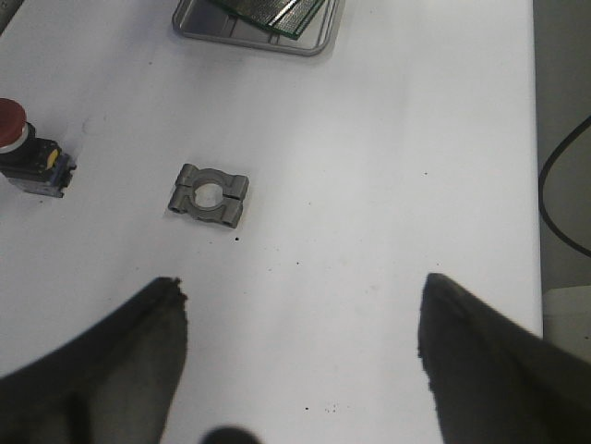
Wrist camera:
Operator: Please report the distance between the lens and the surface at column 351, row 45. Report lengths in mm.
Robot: 412 millimetres from the camera.
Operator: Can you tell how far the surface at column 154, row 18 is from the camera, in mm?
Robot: 431 millimetres.
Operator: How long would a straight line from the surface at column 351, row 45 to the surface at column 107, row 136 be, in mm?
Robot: 226 millimetres or so.
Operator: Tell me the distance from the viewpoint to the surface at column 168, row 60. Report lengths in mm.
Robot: 408 millimetres.
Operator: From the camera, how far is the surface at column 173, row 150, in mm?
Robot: Roughly 365 millimetres.
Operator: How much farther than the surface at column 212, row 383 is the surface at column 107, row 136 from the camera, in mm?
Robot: Approximately 85 millimetres.
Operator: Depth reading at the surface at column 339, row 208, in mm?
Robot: The depth is 339 millimetres.
